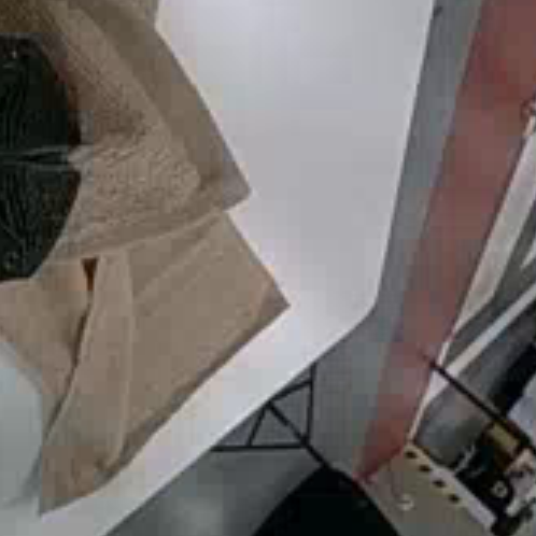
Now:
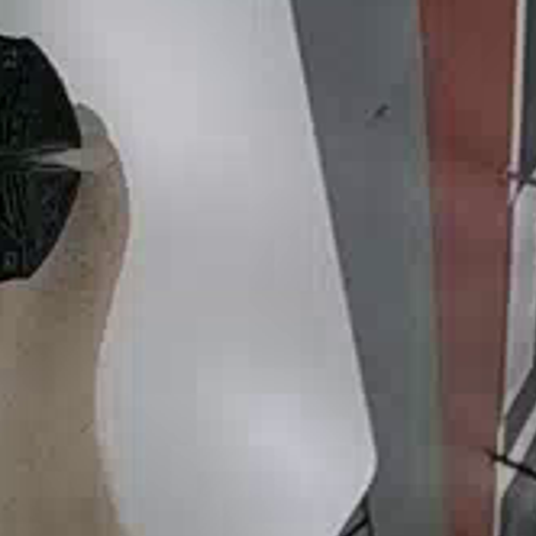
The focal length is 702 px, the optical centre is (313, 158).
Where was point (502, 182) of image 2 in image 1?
[523, 116]
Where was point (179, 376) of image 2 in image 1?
[270, 158]
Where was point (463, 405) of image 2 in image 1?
[421, 312]
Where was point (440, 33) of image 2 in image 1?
out of view
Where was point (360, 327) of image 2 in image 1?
hidden
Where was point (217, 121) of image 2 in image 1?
out of view
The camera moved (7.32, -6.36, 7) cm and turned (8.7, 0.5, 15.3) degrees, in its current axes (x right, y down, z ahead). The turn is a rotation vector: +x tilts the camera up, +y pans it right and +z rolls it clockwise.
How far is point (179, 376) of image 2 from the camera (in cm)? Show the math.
Match in image 1: (270, 158)
Lens distortion: small
With the camera's turn undone = (270, 158) rotated by (-8.7, -0.5, -15.3) degrees = (279, 277)
Disparity in x = 279 − 179 = 100 px
Pixels from centre = 279 − 313 = -34 px
Depth = (focal length × move right − pixels from centre × move ahead) / disparity = (702 × 7.32 − (-34) × 7) / 100 = (5138.64 − (-238)) / 100 = 5376.64 / 100 = 53.8 cm
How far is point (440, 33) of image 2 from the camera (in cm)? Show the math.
Match in image 1: out of view, so can't triangulate
Depth ≈ 256.3 cm
